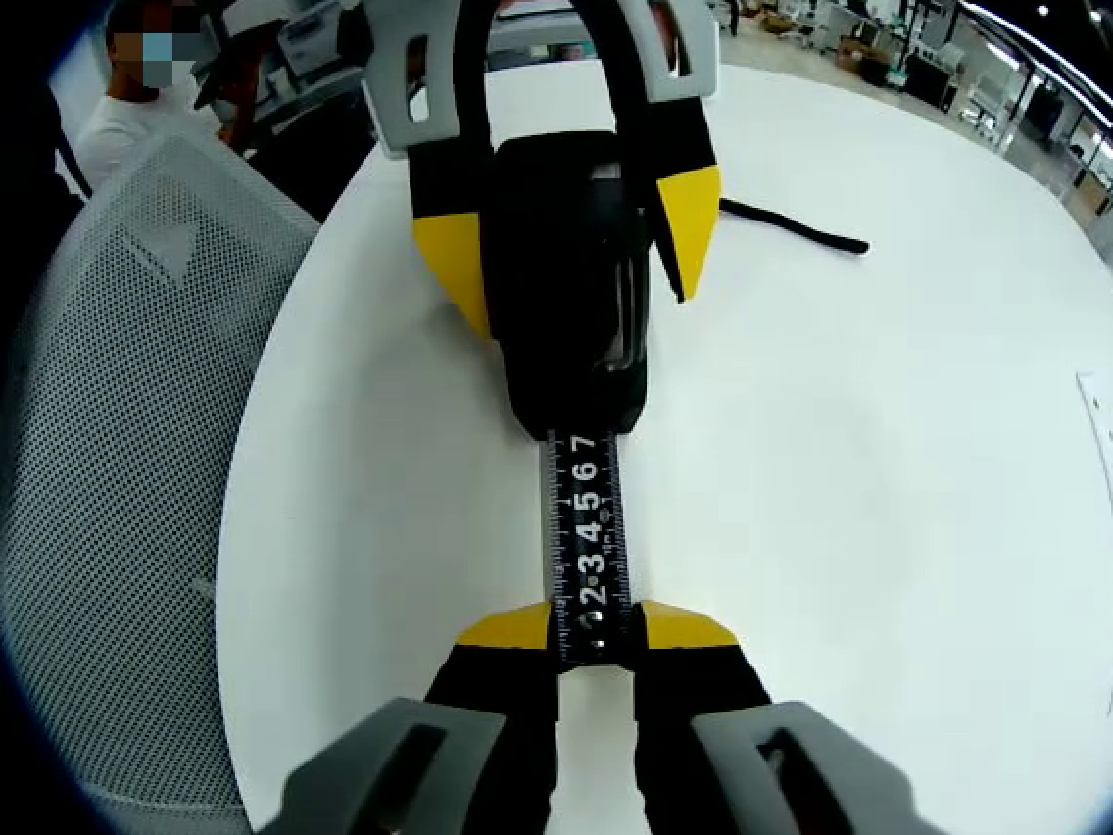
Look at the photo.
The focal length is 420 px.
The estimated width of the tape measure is 2 cm.
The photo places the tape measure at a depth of 11 cm.
